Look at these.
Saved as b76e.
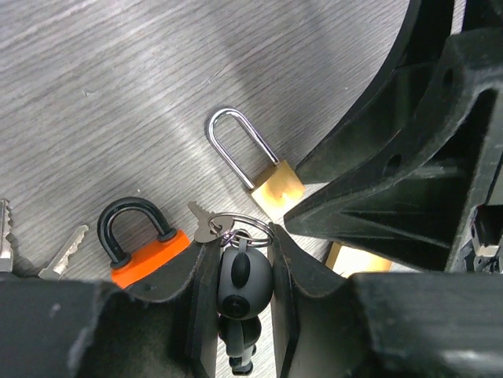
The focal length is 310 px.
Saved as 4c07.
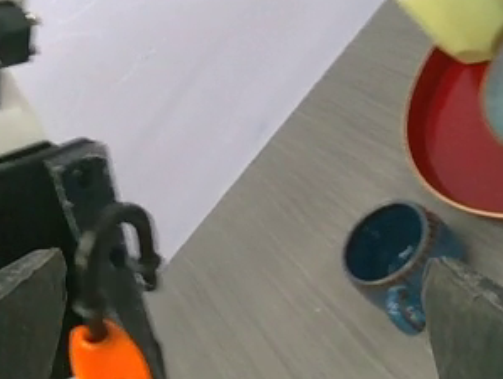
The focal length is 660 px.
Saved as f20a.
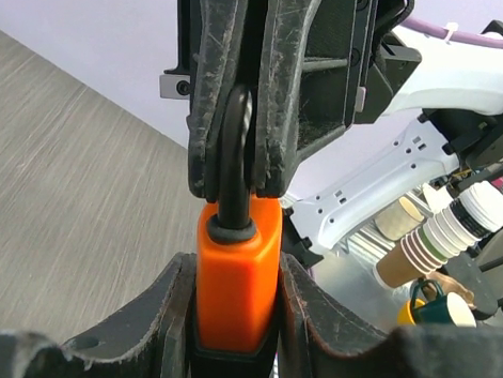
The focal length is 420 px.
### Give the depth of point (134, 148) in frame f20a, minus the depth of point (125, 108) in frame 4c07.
-148 mm.

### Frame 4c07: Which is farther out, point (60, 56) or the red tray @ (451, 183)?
Point (60, 56).

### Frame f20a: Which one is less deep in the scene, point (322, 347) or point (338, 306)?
Point (322, 347).

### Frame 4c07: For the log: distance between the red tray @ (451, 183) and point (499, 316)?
Approximately 488 mm.

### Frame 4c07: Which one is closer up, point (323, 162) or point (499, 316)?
Point (499, 316).

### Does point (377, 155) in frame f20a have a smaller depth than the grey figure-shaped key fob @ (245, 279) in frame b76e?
No.

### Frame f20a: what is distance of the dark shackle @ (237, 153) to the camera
Approximately 83 mm.

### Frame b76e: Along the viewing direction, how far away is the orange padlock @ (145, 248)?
Approximately 160 mm.

